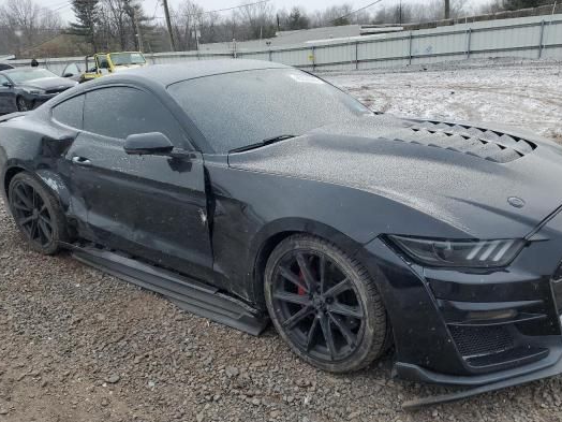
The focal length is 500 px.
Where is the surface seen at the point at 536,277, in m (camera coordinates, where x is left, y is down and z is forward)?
(-1.04, 0.27, 1.97)

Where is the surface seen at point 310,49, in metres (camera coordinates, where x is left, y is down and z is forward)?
(-1.52, -8.26, 25.49)

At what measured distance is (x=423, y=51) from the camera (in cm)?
2191

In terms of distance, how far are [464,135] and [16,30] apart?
78800 mm

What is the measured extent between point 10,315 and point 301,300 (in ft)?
7.16

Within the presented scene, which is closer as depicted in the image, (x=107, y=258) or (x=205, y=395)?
(x=205, y=395)

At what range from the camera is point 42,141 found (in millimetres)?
4001

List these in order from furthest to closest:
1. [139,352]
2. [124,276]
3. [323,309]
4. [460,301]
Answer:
[124,276], [139,352], [323,309], [460,301]

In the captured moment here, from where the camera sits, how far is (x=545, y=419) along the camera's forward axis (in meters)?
2.11

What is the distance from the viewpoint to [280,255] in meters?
2.52

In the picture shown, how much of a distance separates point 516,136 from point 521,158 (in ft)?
1.63

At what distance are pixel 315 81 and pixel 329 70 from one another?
71.0 ft

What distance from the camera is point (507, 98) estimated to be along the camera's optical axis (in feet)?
33.5

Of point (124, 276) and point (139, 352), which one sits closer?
point (139, 352)

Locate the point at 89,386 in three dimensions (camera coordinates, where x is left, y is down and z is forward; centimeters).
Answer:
(101, 92, 265)

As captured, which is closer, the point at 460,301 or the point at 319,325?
the point at 460,301

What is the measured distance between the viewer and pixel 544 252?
200 cm

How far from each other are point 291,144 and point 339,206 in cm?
76

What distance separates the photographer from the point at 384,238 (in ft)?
6.98

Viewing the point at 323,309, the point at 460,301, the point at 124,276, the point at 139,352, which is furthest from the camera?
the point at 124,276

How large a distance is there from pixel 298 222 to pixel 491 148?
3.86 ft

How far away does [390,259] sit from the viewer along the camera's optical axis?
2094 mm

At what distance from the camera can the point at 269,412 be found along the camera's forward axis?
7.72ft
